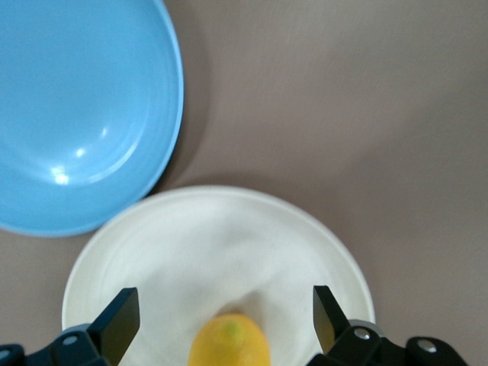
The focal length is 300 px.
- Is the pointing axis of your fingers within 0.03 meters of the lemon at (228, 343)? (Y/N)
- N
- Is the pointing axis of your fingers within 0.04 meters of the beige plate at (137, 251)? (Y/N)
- N
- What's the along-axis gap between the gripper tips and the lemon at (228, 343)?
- 0.034 meters
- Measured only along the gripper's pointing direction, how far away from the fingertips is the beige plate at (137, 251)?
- 0.060 meters
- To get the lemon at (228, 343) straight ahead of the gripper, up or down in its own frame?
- down
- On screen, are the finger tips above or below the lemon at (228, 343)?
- above
